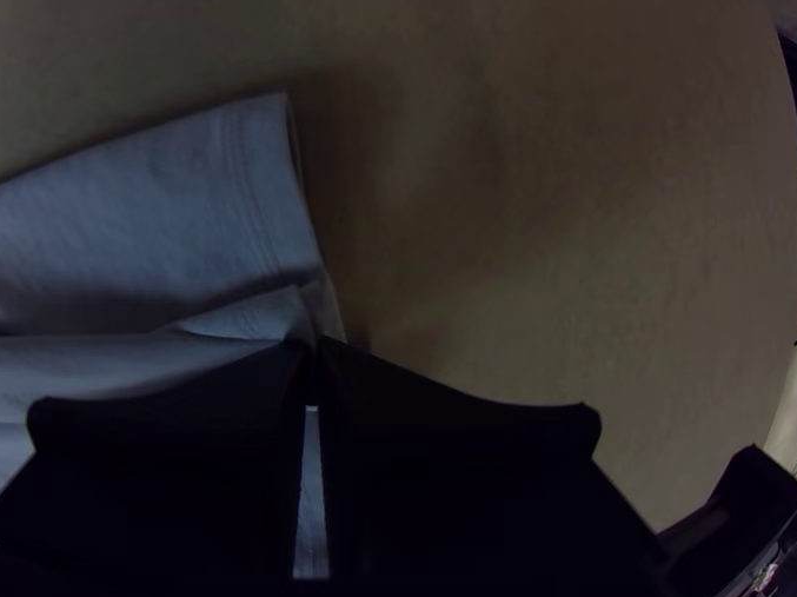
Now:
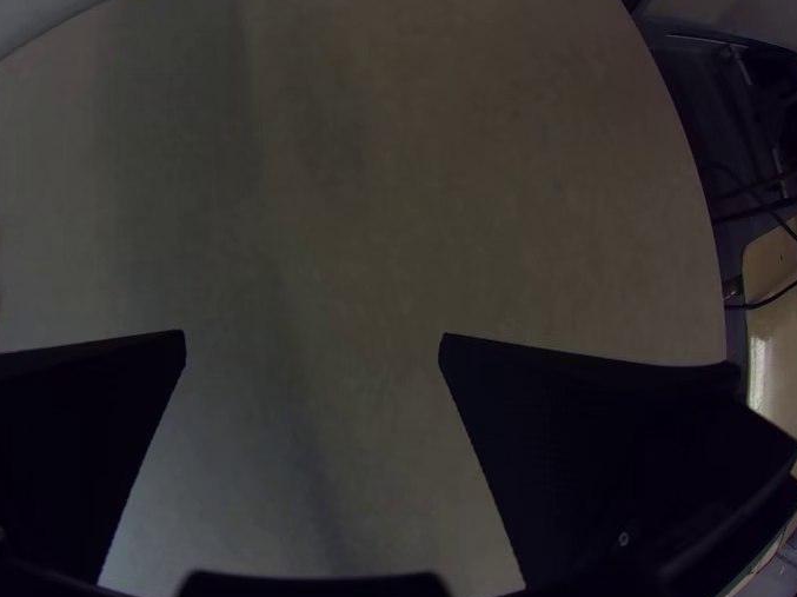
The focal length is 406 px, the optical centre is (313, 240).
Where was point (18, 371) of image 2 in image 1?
on the gripper
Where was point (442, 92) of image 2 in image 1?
[602, 93]
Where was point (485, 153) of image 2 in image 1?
[646, 216]
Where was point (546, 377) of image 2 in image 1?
on the gripper
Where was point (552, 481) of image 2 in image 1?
on the gripper
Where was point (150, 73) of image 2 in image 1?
out of view
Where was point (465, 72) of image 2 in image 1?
[633, 63]
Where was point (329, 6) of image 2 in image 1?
out of view
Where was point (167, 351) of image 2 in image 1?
on the gripper
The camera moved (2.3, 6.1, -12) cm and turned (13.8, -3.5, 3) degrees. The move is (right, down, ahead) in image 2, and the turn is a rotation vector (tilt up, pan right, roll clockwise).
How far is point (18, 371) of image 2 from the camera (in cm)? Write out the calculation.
Match in image 1: it moves with the camera, so can't triangulate
Depth by eye ≈ 4.7 cm
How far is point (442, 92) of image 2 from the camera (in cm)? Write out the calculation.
Match in image 1: (602, 93)
Lens distortion: too large to triangulate
Depth by eye ≈ 22.7 cm
